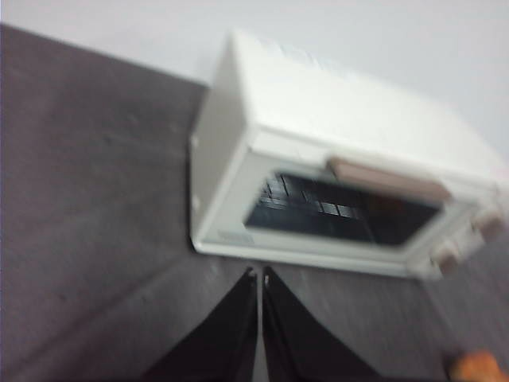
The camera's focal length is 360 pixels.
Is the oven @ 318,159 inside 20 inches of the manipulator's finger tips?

yes

